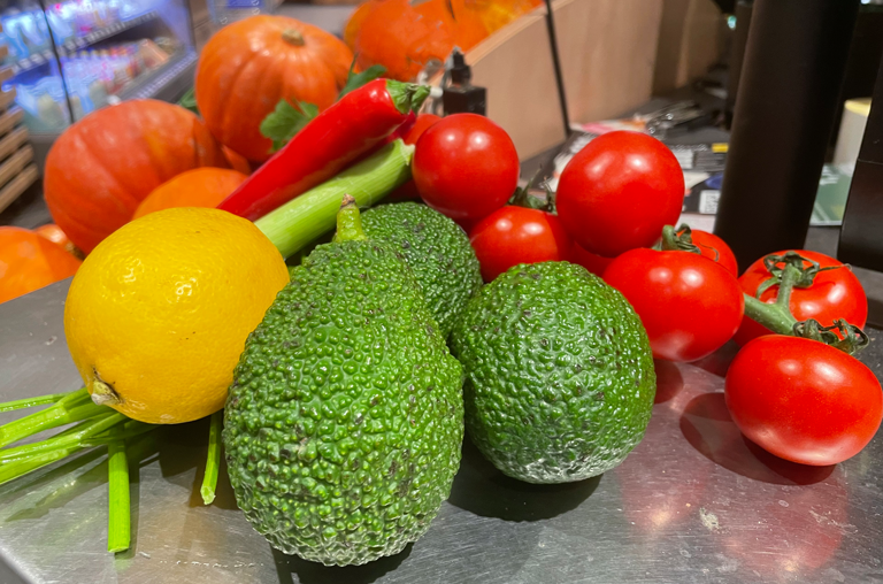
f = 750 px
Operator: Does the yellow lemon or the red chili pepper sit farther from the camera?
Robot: the red chili pepper
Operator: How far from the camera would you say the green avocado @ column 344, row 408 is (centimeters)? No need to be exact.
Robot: 21 centimetres
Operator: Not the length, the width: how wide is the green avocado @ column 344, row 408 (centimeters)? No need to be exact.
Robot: 7 centimetres
